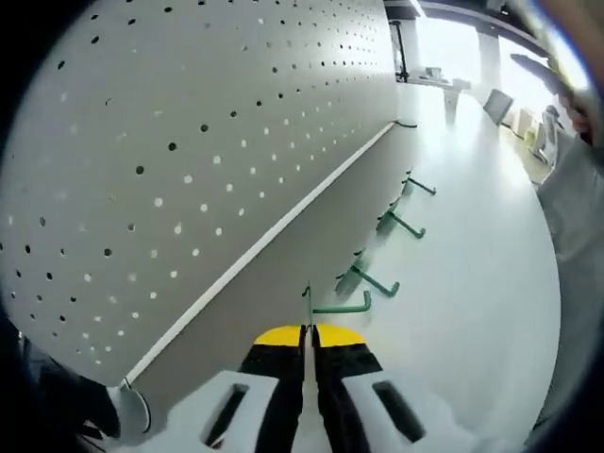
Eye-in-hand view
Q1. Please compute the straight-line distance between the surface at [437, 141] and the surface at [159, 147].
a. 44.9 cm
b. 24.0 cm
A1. a

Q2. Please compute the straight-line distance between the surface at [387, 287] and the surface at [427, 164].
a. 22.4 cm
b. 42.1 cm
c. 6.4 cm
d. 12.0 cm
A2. a

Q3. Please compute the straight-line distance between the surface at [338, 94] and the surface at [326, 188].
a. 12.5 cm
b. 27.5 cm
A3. a

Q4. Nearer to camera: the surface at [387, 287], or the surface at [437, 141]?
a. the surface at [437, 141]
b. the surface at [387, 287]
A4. b

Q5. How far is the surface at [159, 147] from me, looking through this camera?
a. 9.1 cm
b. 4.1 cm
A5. a

